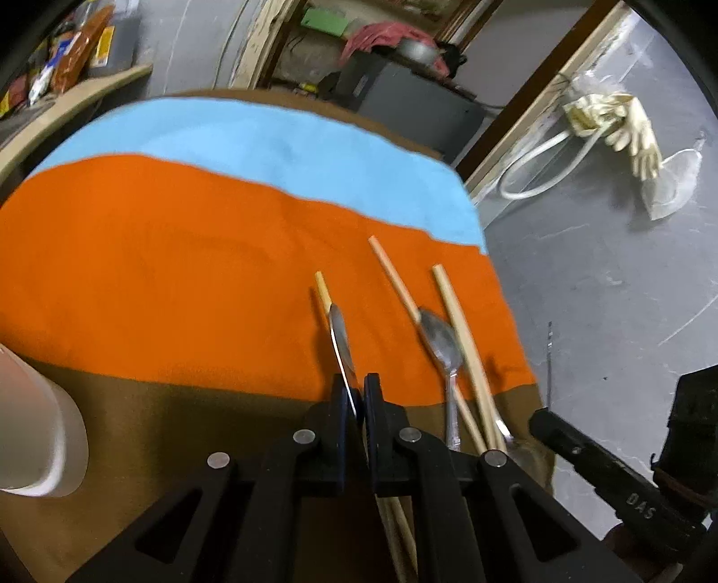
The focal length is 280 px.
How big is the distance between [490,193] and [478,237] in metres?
0.580

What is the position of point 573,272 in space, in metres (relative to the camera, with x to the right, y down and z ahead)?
(0.566, -0.105, 0.546)

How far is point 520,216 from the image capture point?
0.713 m

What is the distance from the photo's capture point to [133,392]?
8.8 cm

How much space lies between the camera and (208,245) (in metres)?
0.139

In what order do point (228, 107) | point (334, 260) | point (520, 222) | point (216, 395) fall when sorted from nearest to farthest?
point (216, 395)
point (334, 260)
point (228, 107)
point (520, 222)

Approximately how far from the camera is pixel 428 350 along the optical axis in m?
0.174

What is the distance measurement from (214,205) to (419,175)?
0.790 ft

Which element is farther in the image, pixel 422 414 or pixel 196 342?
pixel 422 414

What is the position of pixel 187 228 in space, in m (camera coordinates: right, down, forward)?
(-0.098, -0.049, 0.136)

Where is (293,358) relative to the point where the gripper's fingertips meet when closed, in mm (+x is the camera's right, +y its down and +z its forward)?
(-30, -13, 3)

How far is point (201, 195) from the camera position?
15.0 centimetres

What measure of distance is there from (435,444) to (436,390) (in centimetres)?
9.2

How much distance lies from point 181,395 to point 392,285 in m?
0.150

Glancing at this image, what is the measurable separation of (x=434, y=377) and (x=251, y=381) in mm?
109

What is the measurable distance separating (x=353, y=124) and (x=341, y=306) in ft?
0.850

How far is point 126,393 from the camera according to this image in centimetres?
8.6

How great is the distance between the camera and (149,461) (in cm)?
7.8

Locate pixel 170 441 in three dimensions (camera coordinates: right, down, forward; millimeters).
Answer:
(-76, 53, 87)

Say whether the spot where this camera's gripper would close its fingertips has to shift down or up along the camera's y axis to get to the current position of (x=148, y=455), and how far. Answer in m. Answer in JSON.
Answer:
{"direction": "down", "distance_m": 0.024}

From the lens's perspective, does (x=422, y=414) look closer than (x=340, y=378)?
No

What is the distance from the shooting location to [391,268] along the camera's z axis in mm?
199

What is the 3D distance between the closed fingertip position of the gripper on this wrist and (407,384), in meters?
0.040

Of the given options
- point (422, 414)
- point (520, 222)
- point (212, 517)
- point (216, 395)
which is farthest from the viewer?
point (520, 222)

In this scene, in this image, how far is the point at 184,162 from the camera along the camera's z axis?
6.02 inches

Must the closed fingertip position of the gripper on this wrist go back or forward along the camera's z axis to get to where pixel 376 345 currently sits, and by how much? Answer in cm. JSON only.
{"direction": "forward", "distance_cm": 3.0}

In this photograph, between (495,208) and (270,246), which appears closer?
(270,246)
